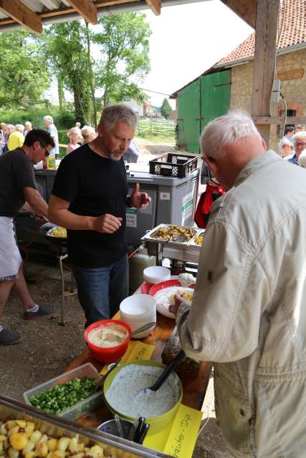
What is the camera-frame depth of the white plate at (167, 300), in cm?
190.2
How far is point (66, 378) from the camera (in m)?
1.229
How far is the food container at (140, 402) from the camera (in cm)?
111.7
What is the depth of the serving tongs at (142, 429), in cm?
99.6
